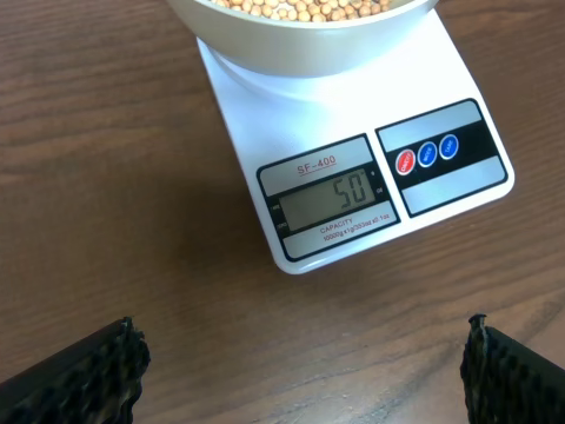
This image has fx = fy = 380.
Pointing the fingers straight at the scale located at (369, 147) calls for a shift of 3.6 cm to the right and 0.8 cm up.
The camera depth at the scale located at (369, 147) is 22.1 cm.
